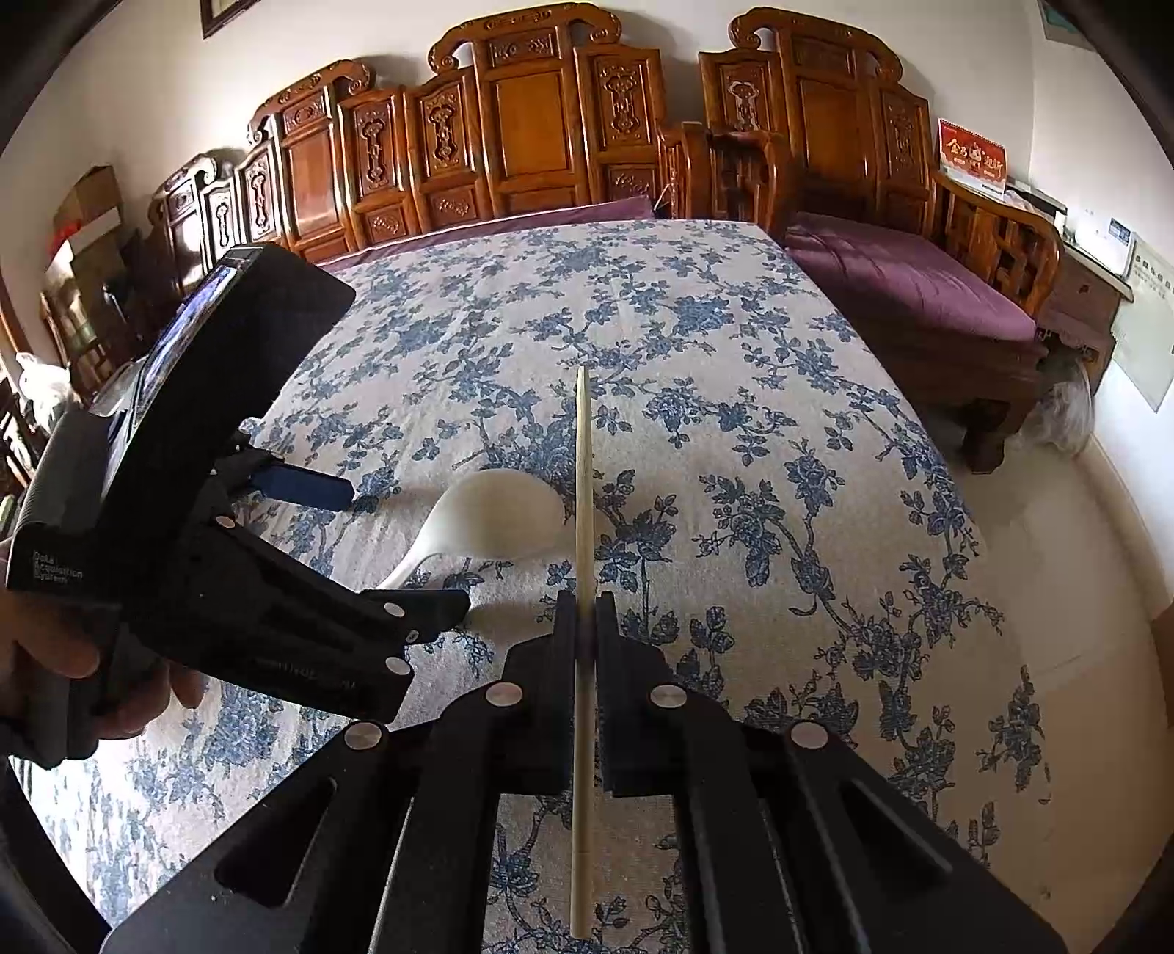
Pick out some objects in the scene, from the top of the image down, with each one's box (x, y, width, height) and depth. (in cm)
purple seat cushion: [318, 194, 337, 79]; 91.6 cm
purple seat cushion: [786, 213, 250, 128]; 58.2 cm

